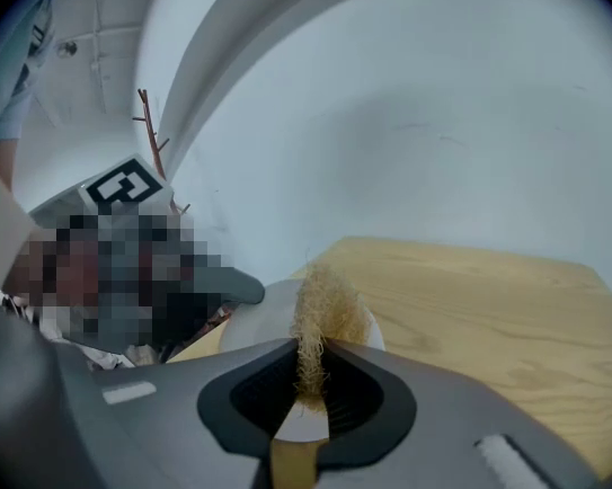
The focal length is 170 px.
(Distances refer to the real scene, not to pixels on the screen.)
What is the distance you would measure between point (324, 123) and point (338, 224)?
0.253m

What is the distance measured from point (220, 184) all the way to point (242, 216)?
216mm

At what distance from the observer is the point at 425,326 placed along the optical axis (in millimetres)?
158

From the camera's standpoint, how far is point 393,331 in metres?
0.167

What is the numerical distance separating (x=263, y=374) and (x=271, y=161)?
0.552 meters

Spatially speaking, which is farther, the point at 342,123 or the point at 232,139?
the point at 232,139

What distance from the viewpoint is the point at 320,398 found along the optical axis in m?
0.082

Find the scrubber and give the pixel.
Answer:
[321,296]

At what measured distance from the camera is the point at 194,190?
1.067 metres

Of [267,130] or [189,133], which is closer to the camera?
[267,130]

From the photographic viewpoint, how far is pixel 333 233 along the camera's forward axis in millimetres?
474

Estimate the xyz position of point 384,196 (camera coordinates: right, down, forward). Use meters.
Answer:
(0.168, -0.104, 0.340)

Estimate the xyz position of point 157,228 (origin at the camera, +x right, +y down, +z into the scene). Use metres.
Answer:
(-0.118, -0.014, 0.111)

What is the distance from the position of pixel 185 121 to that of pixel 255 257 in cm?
89.6

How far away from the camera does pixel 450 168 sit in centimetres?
23.5

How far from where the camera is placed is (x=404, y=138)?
10.50 inches

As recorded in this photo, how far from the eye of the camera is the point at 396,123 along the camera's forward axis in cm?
26.3

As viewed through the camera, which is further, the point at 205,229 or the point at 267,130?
the point at 205,229
